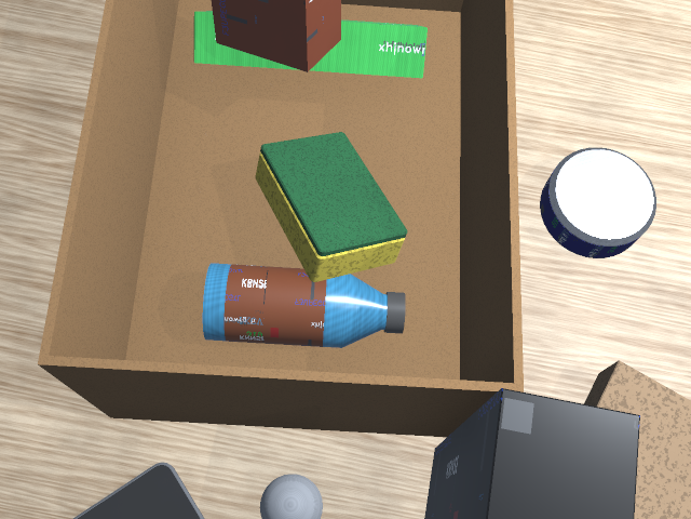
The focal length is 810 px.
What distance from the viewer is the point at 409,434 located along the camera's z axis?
0.589 metres

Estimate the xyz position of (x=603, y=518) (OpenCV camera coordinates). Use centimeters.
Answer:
(11.6, 11.7, 36.6)

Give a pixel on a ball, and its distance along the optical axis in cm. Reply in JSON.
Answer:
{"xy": [292, 498], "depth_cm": 53.3}

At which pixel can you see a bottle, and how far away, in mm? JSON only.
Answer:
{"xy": [295, 307], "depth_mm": 564}

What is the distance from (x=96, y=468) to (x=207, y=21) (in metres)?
0.336

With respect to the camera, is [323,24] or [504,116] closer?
[504,116]

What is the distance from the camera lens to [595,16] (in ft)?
2.400

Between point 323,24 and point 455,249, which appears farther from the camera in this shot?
point 455,249

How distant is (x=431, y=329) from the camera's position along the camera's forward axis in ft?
2.032

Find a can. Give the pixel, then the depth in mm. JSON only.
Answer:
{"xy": [597, 202], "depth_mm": 627}

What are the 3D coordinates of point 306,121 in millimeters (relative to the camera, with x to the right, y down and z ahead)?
(-33, -115, 678)

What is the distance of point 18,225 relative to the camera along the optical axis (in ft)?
2.092

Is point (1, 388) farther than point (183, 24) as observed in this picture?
No

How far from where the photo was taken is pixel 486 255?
535mm

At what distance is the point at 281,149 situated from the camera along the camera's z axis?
600 millimetres

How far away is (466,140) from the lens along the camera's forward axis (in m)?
0.643

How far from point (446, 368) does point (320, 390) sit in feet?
0.580

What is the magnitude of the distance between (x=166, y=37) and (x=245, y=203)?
0.519 feet

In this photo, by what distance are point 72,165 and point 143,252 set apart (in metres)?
0.099

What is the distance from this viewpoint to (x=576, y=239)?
0.625 meters

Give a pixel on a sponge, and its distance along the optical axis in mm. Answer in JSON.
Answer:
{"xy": [329, 205], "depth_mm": 574}
